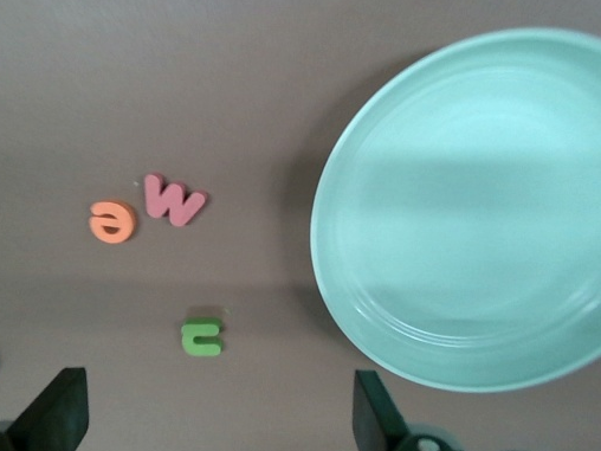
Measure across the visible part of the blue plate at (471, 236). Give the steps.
Real size: about 19.8 cm
Edges: (470, 39), (470, 391)
Apparent size = 391 - 39 = 352 px
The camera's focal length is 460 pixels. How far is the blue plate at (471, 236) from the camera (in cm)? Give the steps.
Depth = focal length * real size / apparent size = 460 * 19.8 / 352 = 25.9 cm
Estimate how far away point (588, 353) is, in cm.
26.2
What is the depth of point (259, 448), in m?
0.321
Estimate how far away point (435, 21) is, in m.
0.237
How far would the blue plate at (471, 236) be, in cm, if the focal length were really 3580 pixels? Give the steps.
Depth = focal length * real size / apparent size = 3580 * 19.8 / 352 = 201.4 cm
